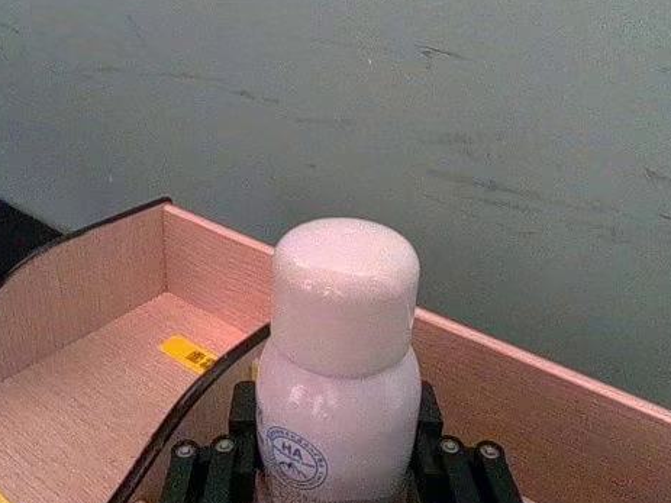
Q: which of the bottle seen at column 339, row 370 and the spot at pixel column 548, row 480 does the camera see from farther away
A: The spot at pixel column 548, row 480
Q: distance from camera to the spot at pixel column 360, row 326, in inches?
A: 4.7 in
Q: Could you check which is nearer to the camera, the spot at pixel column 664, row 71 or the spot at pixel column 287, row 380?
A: The spot at pixel column 287, row 380
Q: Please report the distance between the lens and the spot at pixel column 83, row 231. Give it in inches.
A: 10.4 in
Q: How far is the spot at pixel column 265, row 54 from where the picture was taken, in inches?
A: 13.0 in
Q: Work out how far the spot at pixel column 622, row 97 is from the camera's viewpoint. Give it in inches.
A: 9.3 in
